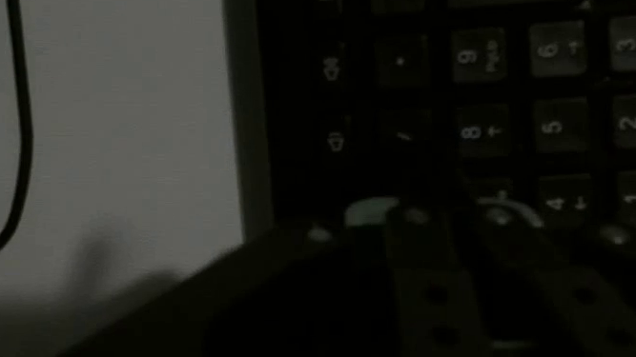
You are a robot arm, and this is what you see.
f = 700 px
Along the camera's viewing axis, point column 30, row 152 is 0.222m out.
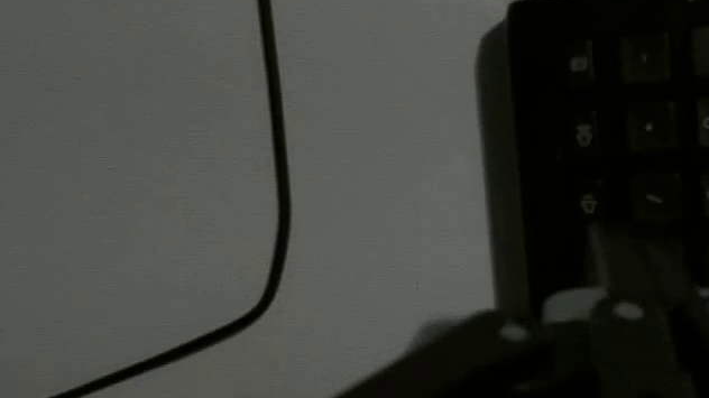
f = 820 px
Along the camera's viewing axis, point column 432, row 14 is 0.259m out.
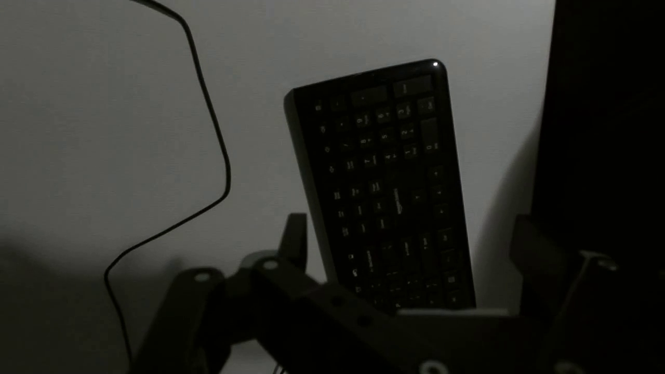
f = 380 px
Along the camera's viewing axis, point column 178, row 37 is 0.349m out.
